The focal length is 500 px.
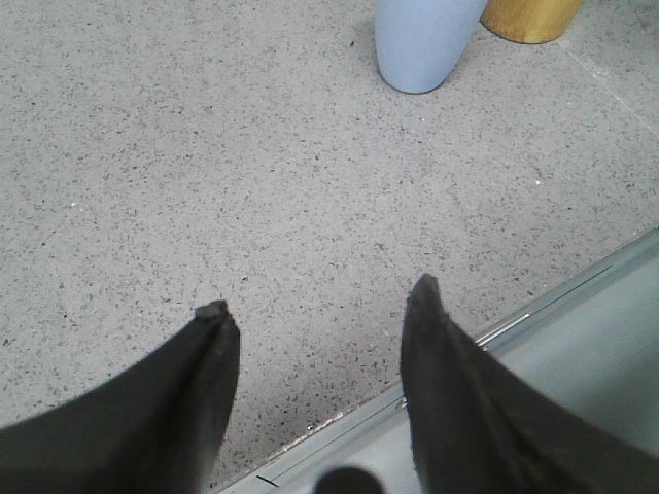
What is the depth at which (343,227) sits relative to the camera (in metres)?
0.334

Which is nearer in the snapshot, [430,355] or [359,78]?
[430,355]

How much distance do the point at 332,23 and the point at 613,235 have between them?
272 millimetres

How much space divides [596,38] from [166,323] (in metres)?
0.406

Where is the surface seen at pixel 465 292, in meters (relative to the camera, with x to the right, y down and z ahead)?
(0.084, 0.043, 0.315)

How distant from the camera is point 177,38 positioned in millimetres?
413

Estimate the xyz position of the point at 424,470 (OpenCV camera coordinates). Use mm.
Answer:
(19, 50, 102)

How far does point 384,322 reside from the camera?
30.4 centimetres

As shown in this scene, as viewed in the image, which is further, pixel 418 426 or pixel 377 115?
pixel 377 115

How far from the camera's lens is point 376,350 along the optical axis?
0.295 metres

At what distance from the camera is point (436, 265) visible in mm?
323

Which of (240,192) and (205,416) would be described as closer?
(205,416)

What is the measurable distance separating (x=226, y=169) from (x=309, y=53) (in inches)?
5.06

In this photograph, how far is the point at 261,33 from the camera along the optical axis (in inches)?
16.50

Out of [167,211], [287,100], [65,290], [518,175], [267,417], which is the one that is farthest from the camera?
[287,100]

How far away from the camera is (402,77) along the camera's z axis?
0.374 metres

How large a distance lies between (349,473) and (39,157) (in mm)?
289

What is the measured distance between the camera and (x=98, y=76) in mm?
390

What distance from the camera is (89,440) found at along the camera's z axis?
64 mm

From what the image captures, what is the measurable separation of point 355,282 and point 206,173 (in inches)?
5.11

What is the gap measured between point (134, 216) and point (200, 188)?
0.046 metres

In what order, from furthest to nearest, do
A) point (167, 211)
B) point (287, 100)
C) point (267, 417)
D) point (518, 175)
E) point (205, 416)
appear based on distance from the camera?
point (287, 100) → point (518, 175) → point (167, 211) → point (267, 417) → point (205, 416)

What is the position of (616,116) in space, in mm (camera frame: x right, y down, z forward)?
(217, -82, 387)
